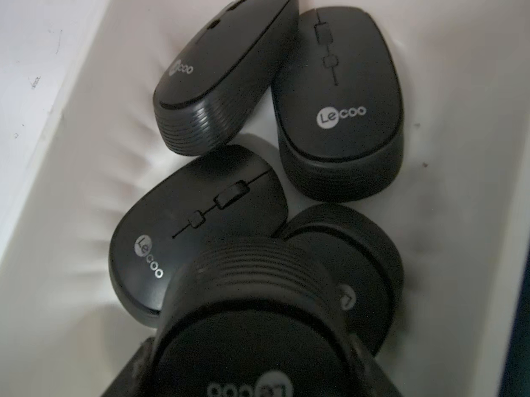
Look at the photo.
sideways and vertical correction to aim the gripper at the white bin at (53, 184)? Write numbers in words.
=> left: three inches and up: two inches
